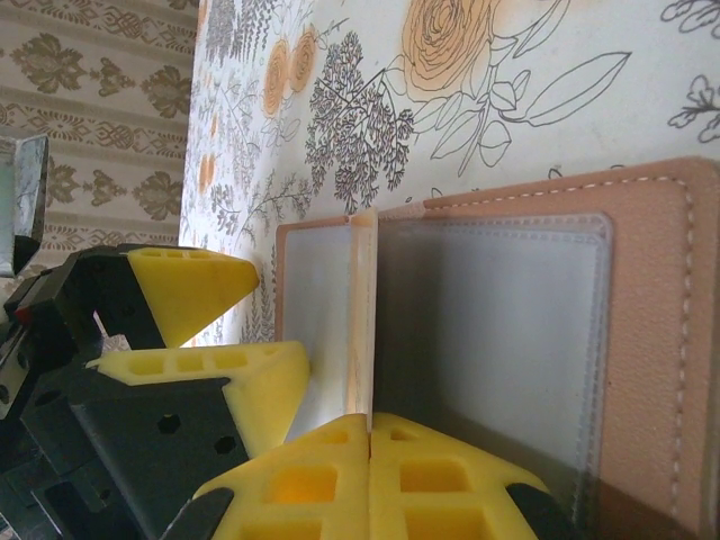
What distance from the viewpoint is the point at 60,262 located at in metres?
0.568

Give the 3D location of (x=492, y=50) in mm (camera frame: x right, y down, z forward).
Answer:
(29, -49, 97)

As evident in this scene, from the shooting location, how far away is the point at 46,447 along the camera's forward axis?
4.19 inches

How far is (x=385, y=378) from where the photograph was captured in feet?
0.404

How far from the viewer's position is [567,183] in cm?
7.6

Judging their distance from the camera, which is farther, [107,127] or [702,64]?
[107,127]

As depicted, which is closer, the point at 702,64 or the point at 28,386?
the point at 702,64

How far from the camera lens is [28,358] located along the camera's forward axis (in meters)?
0.146

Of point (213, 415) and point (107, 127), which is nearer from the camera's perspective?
point (213, 415)

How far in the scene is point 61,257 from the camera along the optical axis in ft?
1.864

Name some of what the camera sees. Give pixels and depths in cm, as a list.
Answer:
- card holder (647,338): 6.2 cm

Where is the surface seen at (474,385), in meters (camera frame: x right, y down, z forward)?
(0.023, 0.024, 0.092)

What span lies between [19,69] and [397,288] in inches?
24.58

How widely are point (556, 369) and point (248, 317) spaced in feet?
0.679

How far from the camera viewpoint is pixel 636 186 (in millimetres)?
65

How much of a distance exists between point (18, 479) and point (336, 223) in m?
0.121

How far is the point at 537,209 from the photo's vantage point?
8.1cm

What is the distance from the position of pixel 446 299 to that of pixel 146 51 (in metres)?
0.634
